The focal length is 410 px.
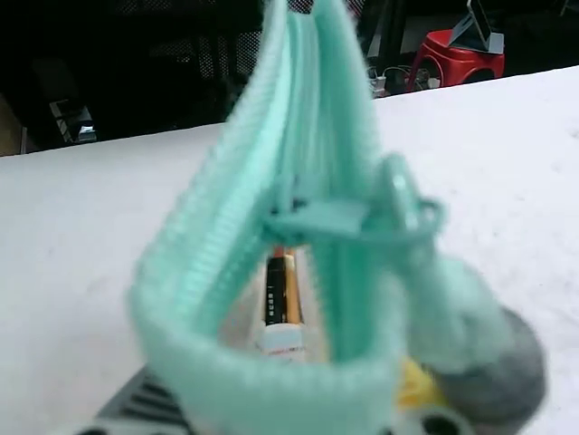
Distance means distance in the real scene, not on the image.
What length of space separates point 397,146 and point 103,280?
0.324 meters

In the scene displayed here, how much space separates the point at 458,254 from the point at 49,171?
397 mm

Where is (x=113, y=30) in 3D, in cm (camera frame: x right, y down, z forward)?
(-21.7, -23.1, 50.5)

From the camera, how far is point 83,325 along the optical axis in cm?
28.4

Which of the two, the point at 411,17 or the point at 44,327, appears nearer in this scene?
the point at 44,327

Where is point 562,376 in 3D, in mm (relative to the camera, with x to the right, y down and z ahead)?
(171, 99, 256)

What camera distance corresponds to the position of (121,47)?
1.727 ft

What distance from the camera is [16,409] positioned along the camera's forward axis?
24.1 cm

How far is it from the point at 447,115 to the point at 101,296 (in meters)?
0.433

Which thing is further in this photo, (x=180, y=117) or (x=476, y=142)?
(x=180, y=117)

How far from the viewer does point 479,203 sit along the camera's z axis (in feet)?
1.253

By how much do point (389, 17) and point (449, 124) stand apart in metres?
1.795

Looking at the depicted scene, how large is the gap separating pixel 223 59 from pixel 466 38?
1.285m

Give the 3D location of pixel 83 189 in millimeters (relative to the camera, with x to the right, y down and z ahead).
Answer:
(-198, -28, 394)

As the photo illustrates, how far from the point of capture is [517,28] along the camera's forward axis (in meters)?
1.466

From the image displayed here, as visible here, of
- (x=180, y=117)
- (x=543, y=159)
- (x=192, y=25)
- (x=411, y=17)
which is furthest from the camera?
(x=411, y=17)

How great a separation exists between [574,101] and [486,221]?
0.307 m

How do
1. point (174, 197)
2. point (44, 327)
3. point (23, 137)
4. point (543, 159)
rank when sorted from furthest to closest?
point (23, 137), point (543, 159), point (174, 197), point (44, 327)

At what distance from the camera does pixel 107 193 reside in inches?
15.39

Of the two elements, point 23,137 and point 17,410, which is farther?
point 23,137

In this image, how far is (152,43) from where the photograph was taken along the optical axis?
1.740 ft

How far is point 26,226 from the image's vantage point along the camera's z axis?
1.171 feet

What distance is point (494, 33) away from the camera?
4.666 ft
